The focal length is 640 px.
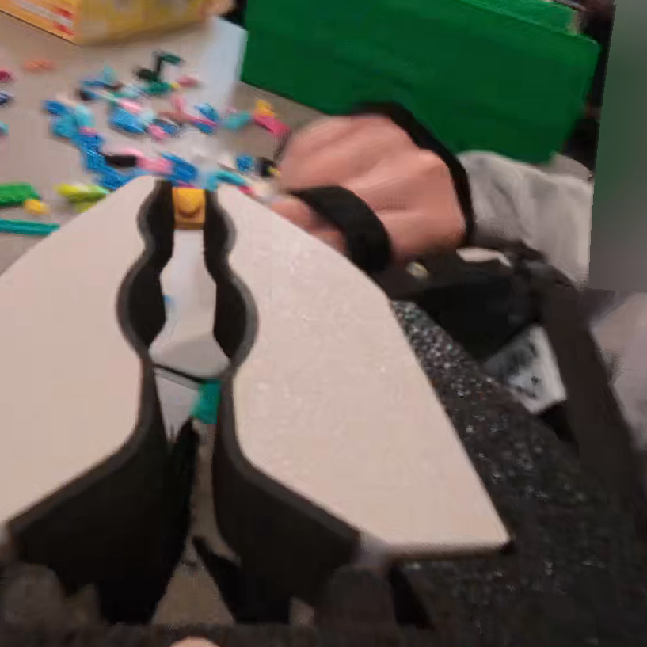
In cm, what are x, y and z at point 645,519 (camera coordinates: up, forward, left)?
(-5.7, 23.5, -9.4)

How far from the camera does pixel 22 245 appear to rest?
0.287 meters

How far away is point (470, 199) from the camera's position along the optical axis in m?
0.277

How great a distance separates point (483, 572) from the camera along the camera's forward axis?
70 millimetres

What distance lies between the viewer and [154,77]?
503 millimetres

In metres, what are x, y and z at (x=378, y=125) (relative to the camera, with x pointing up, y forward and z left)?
(0.083, 0.262, -0.020)

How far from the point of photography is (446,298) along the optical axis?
0.706 feet

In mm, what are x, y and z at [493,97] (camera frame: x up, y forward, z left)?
(192, 547, -134)

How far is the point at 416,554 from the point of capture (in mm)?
70

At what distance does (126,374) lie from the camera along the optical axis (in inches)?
3.13

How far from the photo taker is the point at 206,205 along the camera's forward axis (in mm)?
122

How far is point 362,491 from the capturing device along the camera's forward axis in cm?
7.3
